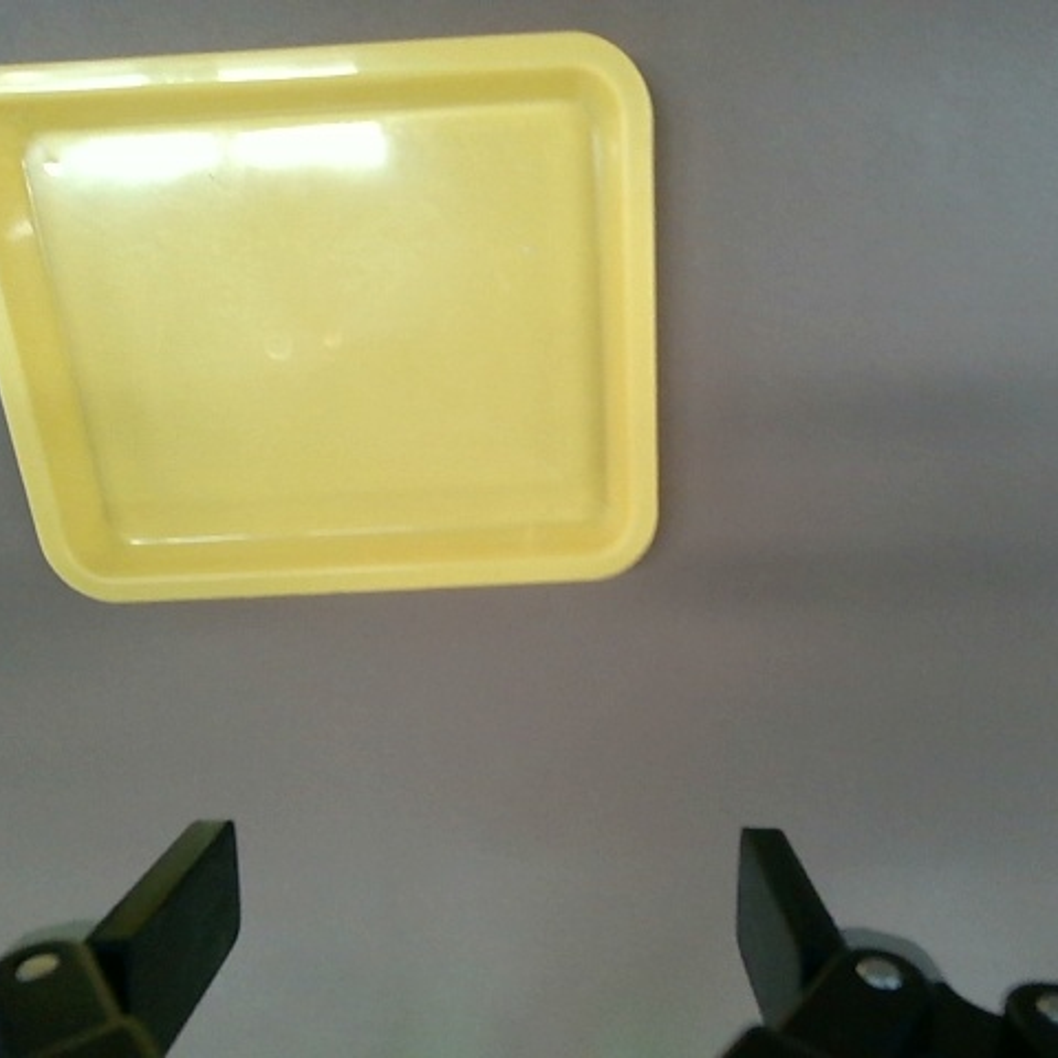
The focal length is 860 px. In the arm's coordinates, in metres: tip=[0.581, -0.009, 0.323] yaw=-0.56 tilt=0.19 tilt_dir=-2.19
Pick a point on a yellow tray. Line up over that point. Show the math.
Yellow tray: pixel (314, 298)
Spot straight below the gripper: (532, 463)
Offset right in the picture: about -0.112 m
Offset up in the picture: about 0.090 m
Picture right, in the arm's axes = (cos(yaw), sin(yaw)) = (cos(-0.56), sin(-0.56)) = (0.847, -0.531)
Picture up, in the arm's axes = (-sin(yaw), cos(yaw)) = (0.531, 0.847)
Move = offset right * picture right + offset up * picture up = -0.112 * (0.847, -0.531) + 0.090 * (0.531, 0.847) = (-0.047, 0.136) m
Target = tip + move = (0.581, -0.009) + (-0.047, 0.136) = (0.534, 0.127) m
Length of the move = sqrt((-0.047)^2 + 0.136^2) = 0.144 m
Already lined up (within 0.02 m)? 0.144 >= 0.02, so no
